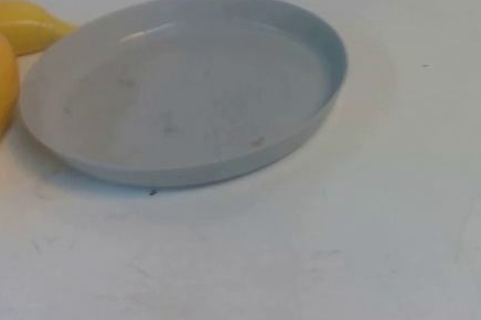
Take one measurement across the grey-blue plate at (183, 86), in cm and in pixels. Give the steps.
Actual size ≈ 19.1 cm
Edges: (20, 113), (347, 70)
Size in pixels = √((347 - 20)² + (113 - 70)²) = 330 px
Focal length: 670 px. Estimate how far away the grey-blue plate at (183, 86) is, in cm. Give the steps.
Depth = focal length · actual size / size in pixels = 670 · 19.1 / 330 = 38.8 cm
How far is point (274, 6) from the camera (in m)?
0.467
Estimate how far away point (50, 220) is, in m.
0.338
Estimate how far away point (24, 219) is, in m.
0.339
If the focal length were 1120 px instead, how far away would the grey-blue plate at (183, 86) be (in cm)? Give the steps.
Depth = focal length · actual size / size in pixels = 1120 · 19.1 / 330 = 64.8 cm
